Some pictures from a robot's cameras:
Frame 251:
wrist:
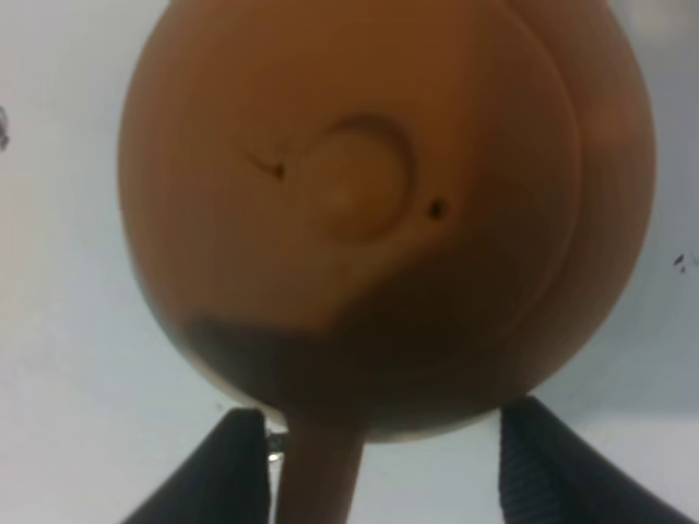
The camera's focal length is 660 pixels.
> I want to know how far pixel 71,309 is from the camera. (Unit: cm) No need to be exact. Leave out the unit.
16
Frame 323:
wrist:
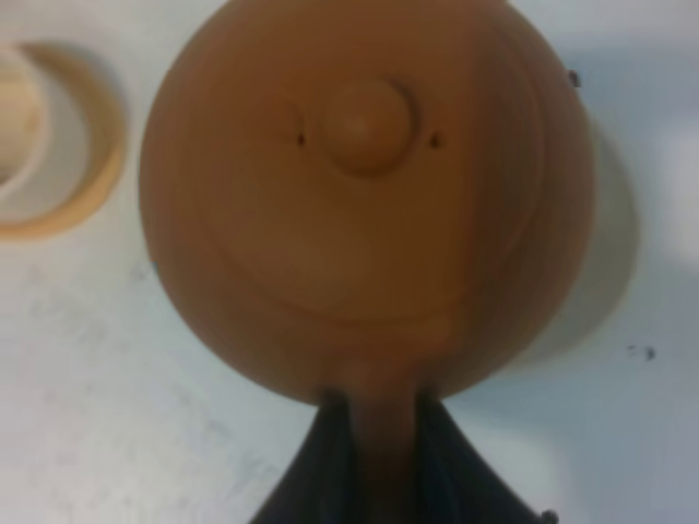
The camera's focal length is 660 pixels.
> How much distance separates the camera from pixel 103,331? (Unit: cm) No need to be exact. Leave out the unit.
24
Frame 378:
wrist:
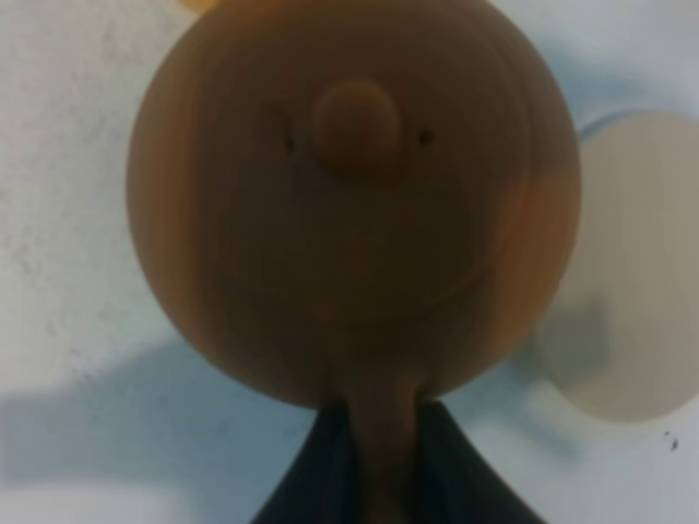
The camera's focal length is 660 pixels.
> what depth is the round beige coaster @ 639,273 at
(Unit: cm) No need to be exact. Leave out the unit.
23
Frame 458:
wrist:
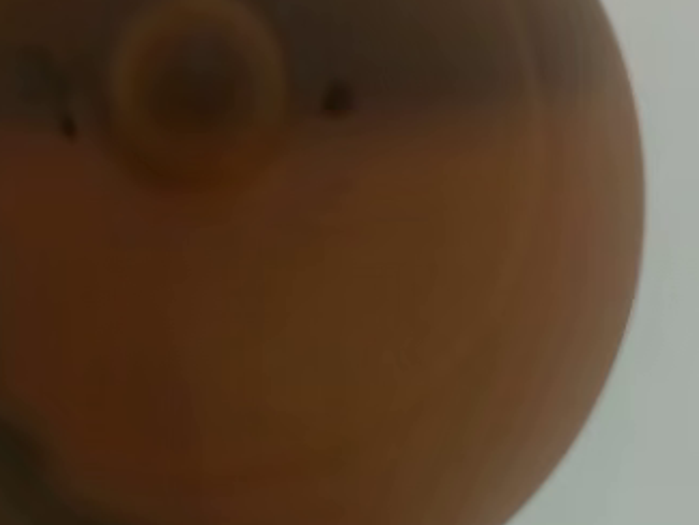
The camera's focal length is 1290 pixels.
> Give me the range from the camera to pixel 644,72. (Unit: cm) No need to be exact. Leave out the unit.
37
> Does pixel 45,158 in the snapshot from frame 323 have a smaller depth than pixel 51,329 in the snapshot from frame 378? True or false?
false
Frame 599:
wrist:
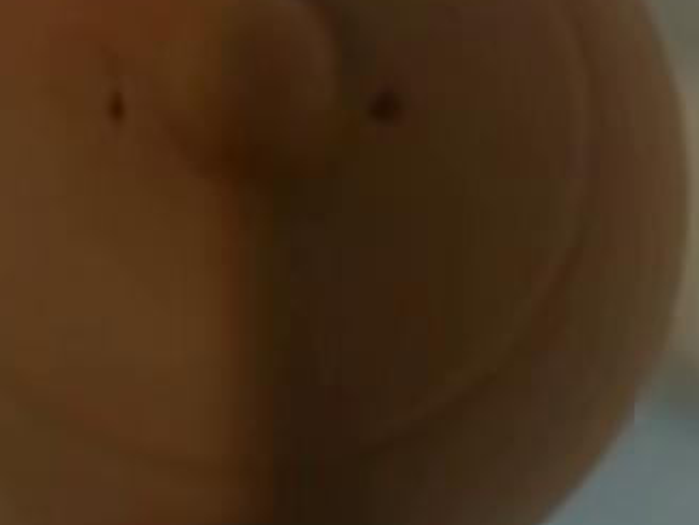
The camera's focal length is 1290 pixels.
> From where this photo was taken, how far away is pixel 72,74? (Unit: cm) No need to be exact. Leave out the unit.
13
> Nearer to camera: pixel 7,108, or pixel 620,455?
pixel 7,108
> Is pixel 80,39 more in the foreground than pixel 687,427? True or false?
true
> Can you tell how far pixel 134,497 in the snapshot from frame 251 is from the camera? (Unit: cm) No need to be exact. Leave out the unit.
17
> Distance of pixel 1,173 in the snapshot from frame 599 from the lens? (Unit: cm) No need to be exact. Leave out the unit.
13
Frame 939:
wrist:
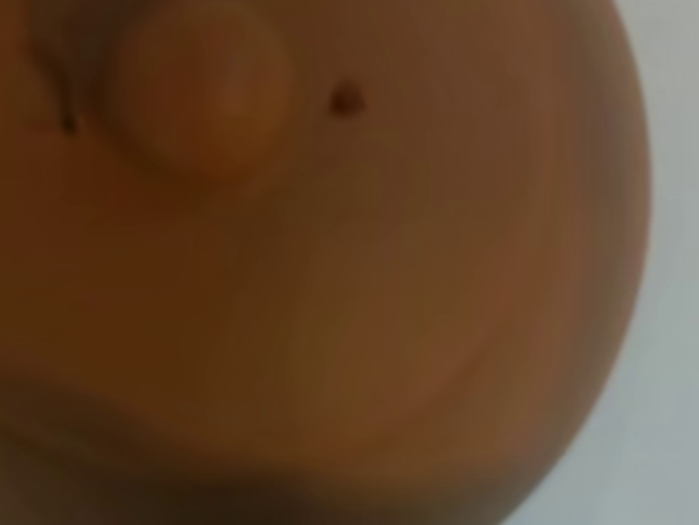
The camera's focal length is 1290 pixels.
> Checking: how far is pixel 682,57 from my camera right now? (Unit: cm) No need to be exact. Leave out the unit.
49
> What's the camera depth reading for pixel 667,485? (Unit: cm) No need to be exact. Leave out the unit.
51
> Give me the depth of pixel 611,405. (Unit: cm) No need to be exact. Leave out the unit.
50
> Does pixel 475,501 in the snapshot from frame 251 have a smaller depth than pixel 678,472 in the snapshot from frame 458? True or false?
true
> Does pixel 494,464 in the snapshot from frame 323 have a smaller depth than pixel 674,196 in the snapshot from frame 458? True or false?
true
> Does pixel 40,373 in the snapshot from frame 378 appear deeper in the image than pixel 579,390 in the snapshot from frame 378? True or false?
false
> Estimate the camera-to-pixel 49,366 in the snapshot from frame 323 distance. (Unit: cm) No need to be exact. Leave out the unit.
24
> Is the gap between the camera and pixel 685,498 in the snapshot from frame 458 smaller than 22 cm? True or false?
false
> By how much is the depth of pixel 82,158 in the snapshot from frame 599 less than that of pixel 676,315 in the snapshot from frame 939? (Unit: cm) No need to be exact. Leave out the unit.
37
